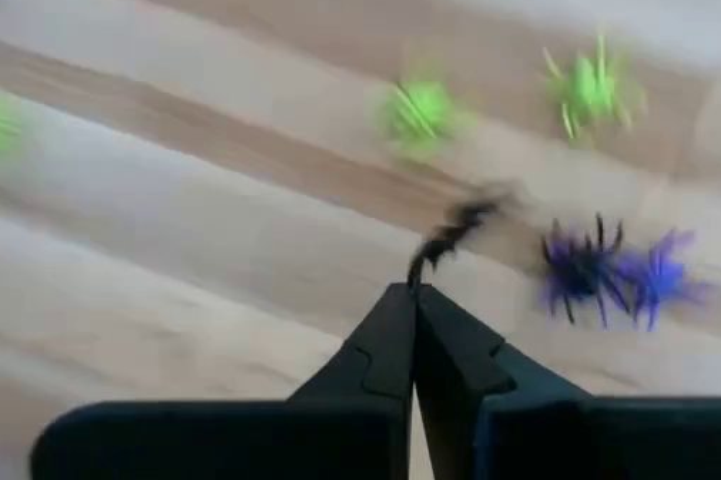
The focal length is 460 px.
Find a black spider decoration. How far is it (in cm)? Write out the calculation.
Position in the image: (583, 272)
Edges: (548, 276), (618, 269)
Size in pixels = √((618 - 548)² + (276 - 269)²) = 70 px
Actual size ≈ 2.3 cm
Depth = focal length × actual size / size in pixels = 460 × 2.3 / 70 = 15.1 cm
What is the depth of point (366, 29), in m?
0.152
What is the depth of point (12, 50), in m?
0.158
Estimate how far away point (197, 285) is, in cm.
16.3
